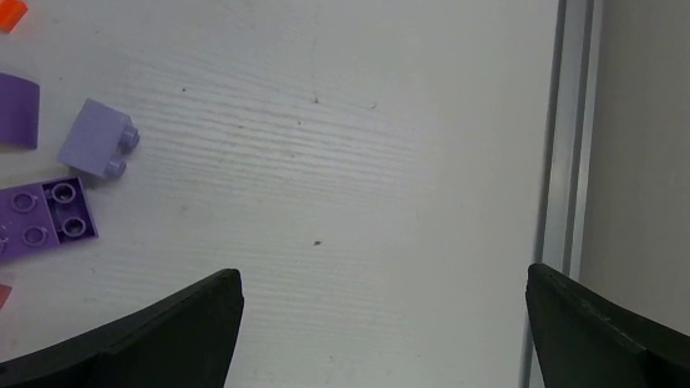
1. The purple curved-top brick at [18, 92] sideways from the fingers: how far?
Left by 17.2 cm.
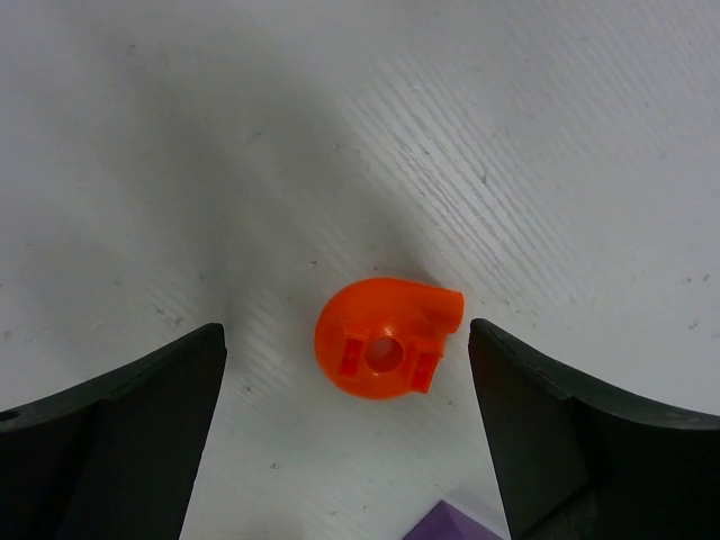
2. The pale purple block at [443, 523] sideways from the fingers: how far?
Right by 3.8 cm.
